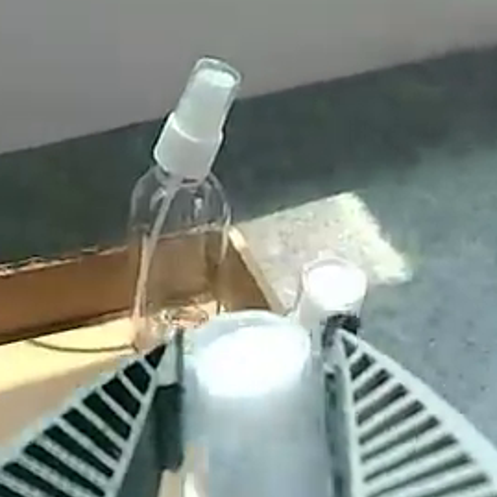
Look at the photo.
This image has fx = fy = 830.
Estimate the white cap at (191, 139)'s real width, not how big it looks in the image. 1.8 cm
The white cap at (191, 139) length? 4.4 cm
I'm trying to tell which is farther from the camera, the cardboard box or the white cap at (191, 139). The cardboard box
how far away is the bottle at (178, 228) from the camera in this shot 33.4 cm
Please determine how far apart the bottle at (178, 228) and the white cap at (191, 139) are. 4.5 cm
